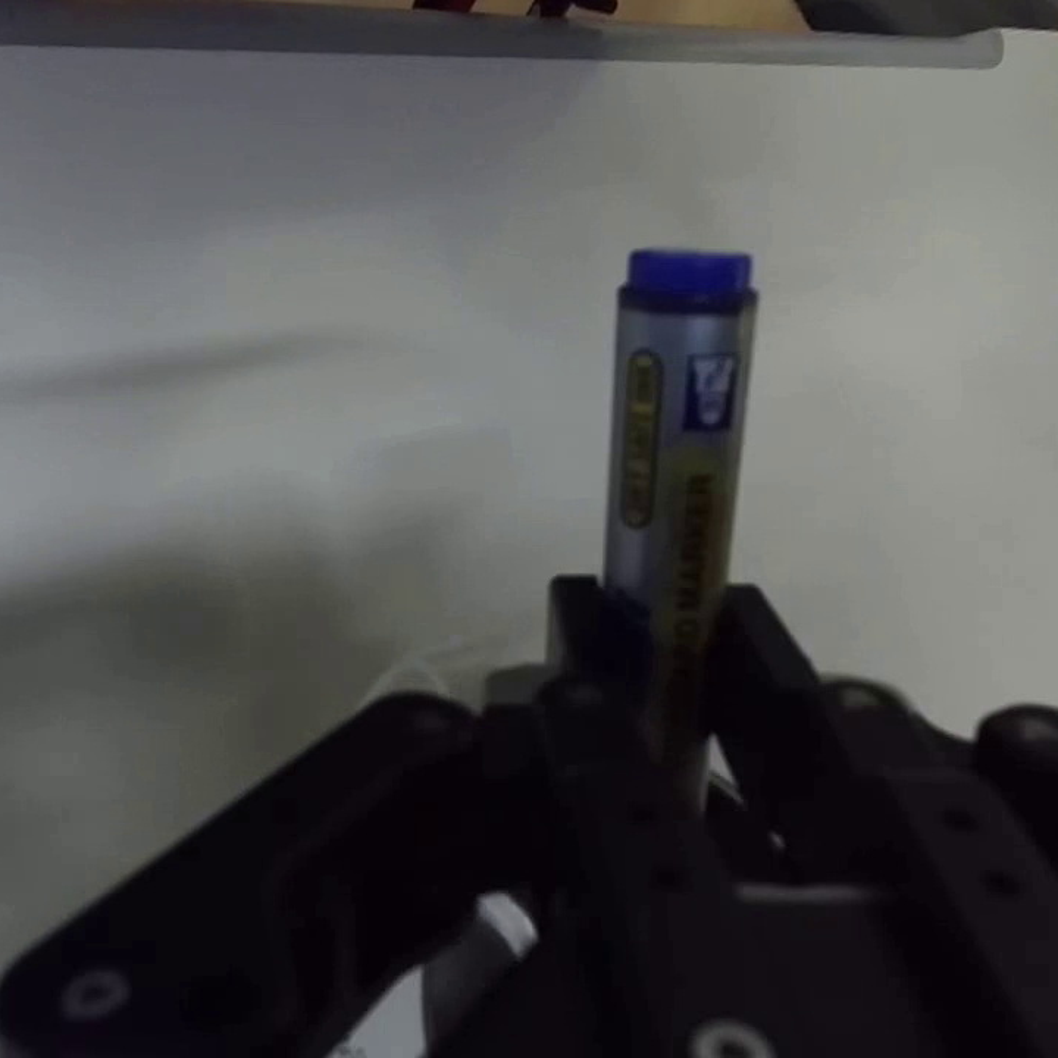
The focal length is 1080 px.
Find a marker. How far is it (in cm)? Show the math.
Position in the image: (686, 296)
Endpoints: (608, 520), (730, 532)
Apparent size = √((730 − 608)² + (532 − 520)²) = 123 px
True size ≈ 1.8 cm
Depth = focal length × true size / apparent size = 1080 × 1.8 / 123 = 15.8 cm
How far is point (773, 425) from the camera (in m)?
0.408
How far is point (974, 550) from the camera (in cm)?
43.2
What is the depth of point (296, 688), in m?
0.274
